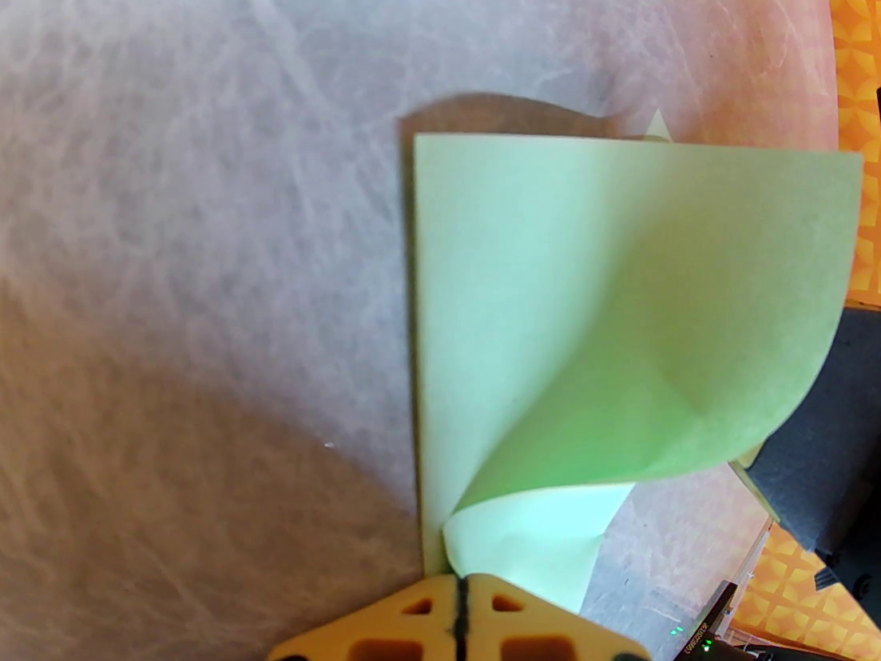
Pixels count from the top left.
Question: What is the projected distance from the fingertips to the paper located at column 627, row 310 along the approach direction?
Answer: 18 millimeters

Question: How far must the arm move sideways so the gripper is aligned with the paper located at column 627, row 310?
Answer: 38 millimeters to the right

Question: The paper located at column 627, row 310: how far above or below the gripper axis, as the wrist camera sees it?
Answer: 43 millimeters up

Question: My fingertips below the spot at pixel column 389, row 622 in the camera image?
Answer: no

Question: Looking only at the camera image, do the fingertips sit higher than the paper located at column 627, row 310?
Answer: no

